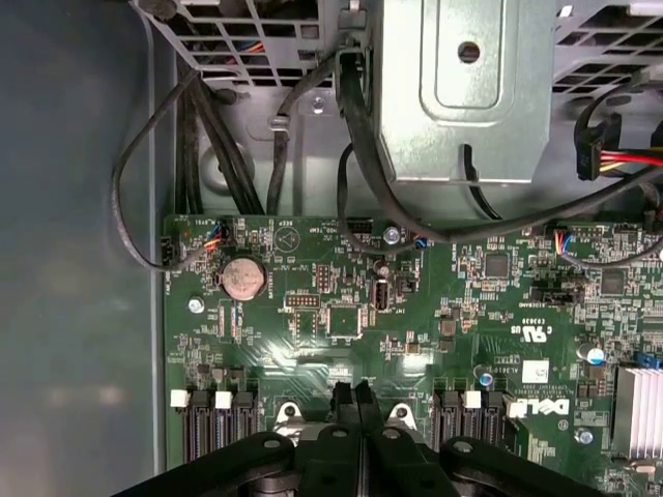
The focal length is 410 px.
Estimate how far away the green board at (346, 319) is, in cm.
20.4
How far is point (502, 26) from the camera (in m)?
0.112
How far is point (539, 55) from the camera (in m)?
0.113
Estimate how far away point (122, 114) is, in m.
0.160
